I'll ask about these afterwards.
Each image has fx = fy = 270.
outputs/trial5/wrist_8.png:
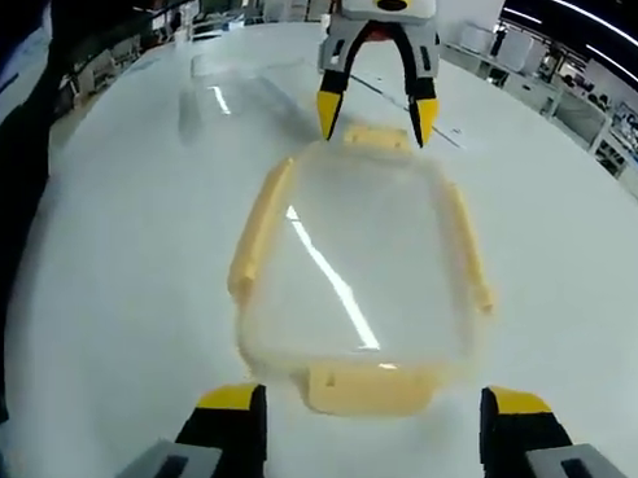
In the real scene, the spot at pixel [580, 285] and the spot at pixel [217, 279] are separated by 30.7cm, point to point.
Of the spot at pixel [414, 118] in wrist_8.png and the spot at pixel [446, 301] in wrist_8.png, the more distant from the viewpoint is the spot at pixel [414, 118] in wrist_8.png.
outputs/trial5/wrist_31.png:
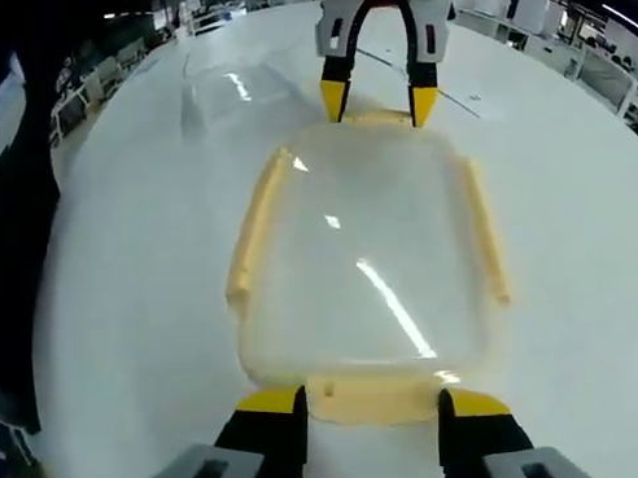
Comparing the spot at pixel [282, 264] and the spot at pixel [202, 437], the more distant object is the spot at pixel [282, 264].
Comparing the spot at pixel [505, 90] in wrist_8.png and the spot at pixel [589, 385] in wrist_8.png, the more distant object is the spot at pixel [505, 90] in wrist_8.png.
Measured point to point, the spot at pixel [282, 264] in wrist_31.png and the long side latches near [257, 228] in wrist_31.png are 2.7cm apart.
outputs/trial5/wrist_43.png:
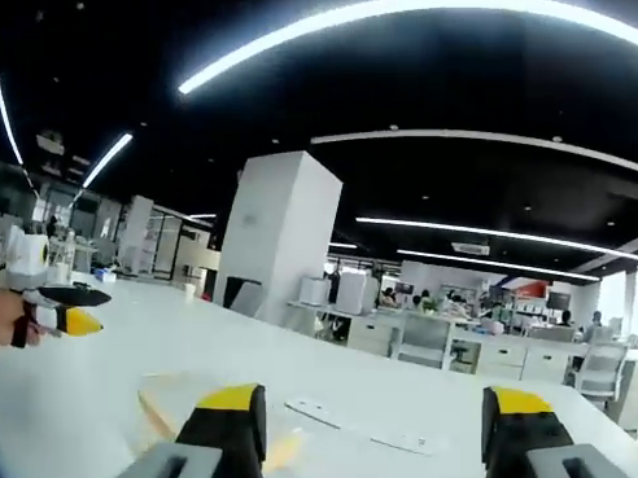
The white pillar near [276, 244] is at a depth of 318.0cm.
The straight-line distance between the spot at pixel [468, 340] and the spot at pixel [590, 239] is 378.1cm.
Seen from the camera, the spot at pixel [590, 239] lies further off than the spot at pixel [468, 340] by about 115.4cm.
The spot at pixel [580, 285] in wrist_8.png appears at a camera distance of 16.7cm.
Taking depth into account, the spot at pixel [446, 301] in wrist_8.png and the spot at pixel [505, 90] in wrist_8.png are 244.0cm apart.
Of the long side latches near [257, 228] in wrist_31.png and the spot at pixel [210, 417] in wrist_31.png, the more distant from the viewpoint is the long side latches near [257, 228] in wrist_31.png.
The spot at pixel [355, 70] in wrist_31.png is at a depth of 34.1cm.
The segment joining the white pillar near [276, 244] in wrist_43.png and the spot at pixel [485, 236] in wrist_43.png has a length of 372.7cm.
